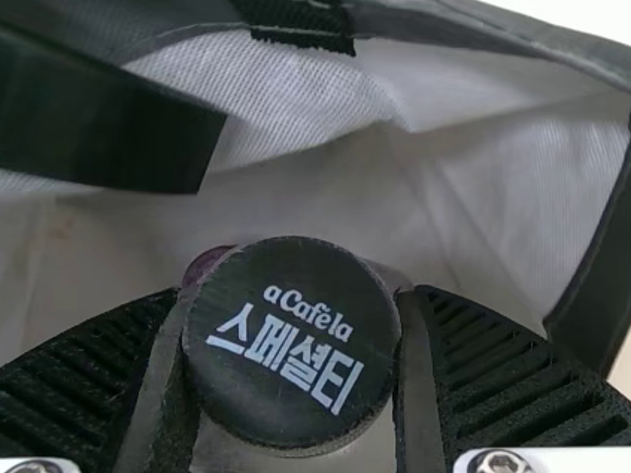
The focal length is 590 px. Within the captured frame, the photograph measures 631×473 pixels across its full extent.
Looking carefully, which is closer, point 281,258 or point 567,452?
point 567,452

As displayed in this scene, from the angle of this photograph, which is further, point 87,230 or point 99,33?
point 87,230

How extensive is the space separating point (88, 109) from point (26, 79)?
0.012 m

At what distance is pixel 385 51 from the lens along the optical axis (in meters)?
0.152

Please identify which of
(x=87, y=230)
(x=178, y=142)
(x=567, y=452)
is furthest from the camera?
(x=87, y=230)

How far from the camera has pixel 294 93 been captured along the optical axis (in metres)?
0.163

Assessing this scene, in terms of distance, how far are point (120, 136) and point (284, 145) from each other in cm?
5.6

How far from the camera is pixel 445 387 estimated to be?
3.34 inches

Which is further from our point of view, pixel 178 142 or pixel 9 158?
pixel 178 142

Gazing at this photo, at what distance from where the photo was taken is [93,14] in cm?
13.7

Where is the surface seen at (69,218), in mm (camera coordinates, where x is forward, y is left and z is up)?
(466, 192, 14)

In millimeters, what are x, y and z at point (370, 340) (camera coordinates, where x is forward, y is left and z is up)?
(97, -9, -17)

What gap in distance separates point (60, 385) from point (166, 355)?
16 millimetres

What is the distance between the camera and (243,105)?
0.162 m

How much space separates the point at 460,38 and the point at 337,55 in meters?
0.036

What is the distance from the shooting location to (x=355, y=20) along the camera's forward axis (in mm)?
138

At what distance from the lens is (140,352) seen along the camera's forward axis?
0.096m

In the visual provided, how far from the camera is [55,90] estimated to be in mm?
113

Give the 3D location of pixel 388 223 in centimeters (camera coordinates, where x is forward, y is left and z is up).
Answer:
(42.7, -5.3, 1.0)

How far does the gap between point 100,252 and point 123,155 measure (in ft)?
1.083

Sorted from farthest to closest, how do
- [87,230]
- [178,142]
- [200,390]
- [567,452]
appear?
[87,230] → [178,142] → [200,390] → [567,452]

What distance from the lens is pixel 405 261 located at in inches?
15.98

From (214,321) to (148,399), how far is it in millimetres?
18
